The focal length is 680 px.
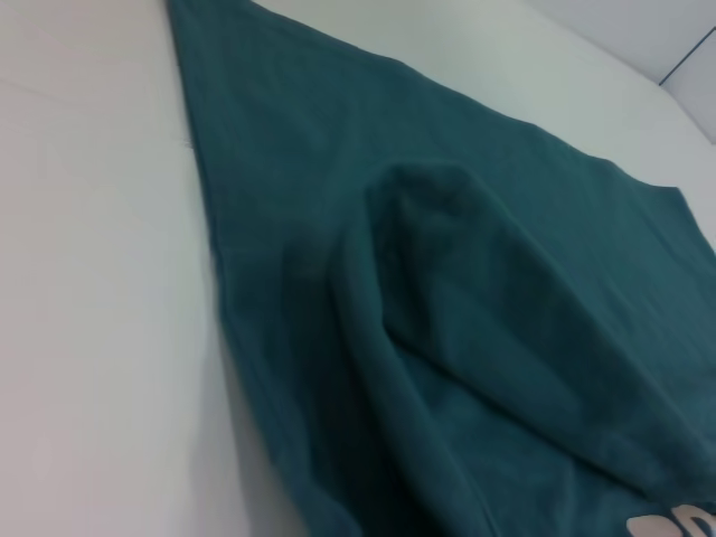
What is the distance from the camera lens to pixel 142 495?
0.19 metres

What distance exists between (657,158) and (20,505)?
738mm

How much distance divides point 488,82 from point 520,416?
1.264 ft

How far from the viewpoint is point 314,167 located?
0.35 meters

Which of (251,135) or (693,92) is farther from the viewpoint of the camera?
(693,92)

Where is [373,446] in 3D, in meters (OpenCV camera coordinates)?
(0.008, 0.063, 0.247)

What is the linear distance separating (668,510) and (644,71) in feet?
2.83

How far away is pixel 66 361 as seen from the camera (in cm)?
20.6

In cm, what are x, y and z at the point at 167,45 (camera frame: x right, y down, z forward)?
(-9.5, -11.8, 35.6)

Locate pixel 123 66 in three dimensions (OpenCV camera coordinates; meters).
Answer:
(-0.106, -0.097, 0.322)

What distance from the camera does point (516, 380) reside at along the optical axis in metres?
0.30

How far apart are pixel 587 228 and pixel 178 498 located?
38.9 cm

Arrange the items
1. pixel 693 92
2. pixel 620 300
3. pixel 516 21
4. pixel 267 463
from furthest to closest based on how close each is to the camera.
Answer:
pixel 693 92 > pixel 516 21 > pixel 620 300 > pixel 267 463

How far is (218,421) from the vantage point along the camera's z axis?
222mm

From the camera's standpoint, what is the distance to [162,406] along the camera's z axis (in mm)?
214

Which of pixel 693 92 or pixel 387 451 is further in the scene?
pixel 693 92

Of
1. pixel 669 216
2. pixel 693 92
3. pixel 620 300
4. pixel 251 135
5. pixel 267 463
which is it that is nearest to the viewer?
pixel 267 463

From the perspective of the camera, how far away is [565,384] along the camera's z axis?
308 mm

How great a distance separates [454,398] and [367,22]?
0.35 meters

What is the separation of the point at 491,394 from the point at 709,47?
912 millimetres

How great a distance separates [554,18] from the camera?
3.016 ft

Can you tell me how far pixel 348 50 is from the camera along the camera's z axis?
1.542 feet
